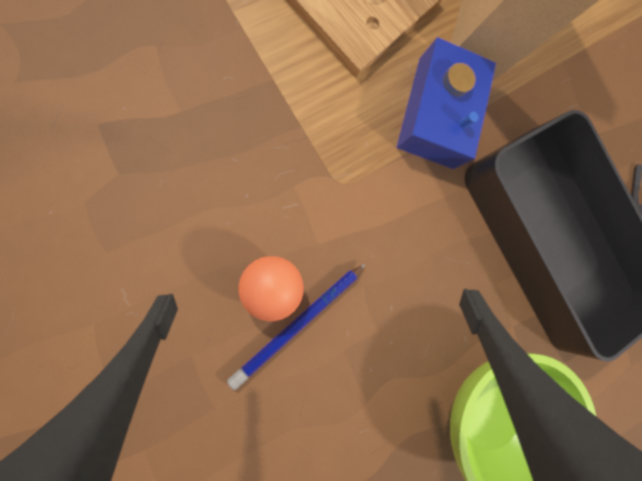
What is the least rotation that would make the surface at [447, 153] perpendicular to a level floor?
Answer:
about 1°
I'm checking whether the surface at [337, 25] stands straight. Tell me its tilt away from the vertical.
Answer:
about 90°
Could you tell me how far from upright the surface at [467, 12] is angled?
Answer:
about 0°
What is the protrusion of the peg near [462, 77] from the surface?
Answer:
about 0.7 cm
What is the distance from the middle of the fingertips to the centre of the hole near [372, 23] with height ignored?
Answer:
about 19.0 cm
